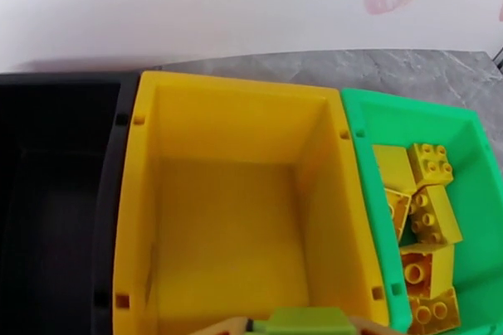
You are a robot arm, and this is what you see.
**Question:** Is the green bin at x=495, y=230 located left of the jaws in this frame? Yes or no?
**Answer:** No.

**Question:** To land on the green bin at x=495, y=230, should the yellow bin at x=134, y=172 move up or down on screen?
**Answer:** down

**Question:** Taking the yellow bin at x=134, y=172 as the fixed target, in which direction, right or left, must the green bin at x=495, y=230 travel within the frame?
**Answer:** left

